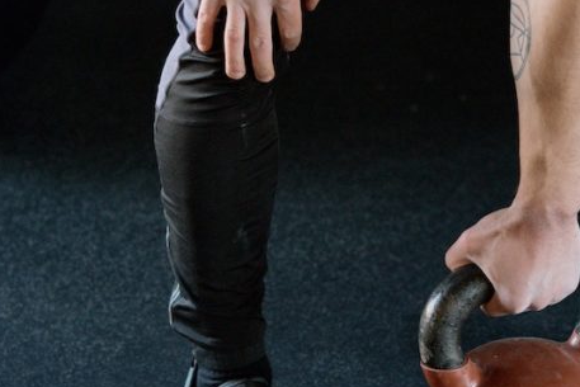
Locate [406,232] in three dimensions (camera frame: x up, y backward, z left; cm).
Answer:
(-6, -200, -17)

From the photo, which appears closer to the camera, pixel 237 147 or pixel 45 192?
pixel 237 147

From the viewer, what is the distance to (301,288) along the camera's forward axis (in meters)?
1.88

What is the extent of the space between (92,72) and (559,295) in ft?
4.77

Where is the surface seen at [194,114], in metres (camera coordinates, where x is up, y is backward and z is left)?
(0.08, -1.36, 0.09)

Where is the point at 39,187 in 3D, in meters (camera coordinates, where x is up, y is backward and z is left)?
(0.01, -2.15, 0.39)

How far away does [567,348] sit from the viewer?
4.42 ft

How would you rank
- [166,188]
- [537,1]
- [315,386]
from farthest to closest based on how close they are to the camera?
[315,386] > [166,188] > [537,1]

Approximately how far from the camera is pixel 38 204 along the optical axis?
6.89ft

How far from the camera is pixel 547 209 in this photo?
47.9 inches

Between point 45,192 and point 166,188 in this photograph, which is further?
point 45,192

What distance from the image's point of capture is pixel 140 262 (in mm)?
1946

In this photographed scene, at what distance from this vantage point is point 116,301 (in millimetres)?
1856

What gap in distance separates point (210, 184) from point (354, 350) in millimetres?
448

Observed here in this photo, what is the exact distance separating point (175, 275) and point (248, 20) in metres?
0.31

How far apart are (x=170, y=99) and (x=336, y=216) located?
707 millimetres

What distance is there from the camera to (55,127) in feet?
7.65

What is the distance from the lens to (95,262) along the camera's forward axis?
195 cm

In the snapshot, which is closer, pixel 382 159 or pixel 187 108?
pixel 187 108

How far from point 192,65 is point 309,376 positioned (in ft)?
1.67

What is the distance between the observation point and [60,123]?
234cm

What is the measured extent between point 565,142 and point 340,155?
101 cm

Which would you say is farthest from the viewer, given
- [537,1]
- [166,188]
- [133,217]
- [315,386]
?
[133,217]
